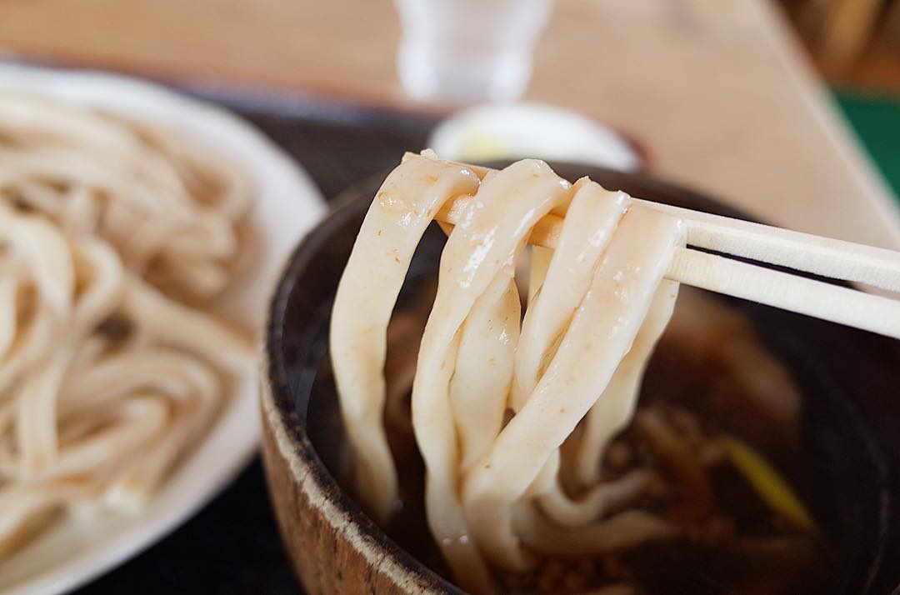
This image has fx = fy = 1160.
**Question:** What's the depth to the small white dish @ (531, 136)?
**Answer:** 504mm or so.

**Question:** how long is the thing, the small white dish @ (531, 136)
**Answer:** Estimated 85mm.

